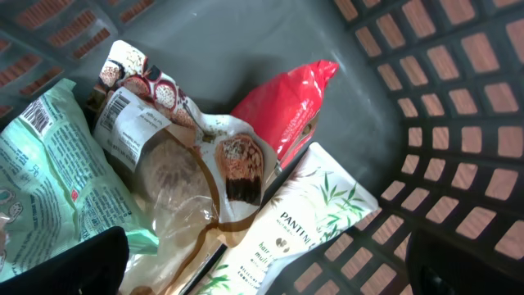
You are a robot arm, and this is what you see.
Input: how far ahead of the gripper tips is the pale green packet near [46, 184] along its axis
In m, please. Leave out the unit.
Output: 0.06
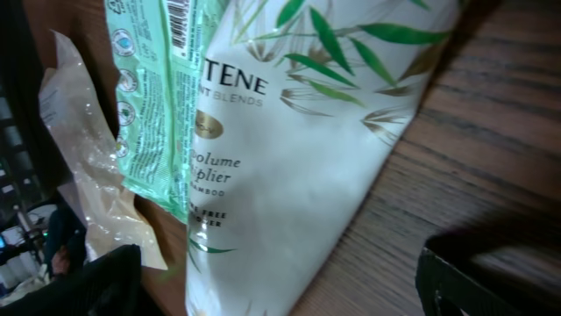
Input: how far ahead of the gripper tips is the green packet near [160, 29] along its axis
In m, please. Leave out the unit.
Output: 0.05
